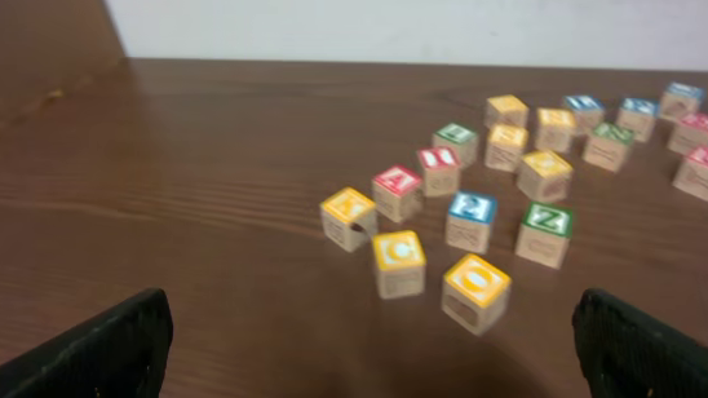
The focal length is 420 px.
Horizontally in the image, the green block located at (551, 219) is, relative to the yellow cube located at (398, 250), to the right.
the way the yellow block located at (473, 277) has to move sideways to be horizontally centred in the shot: left.
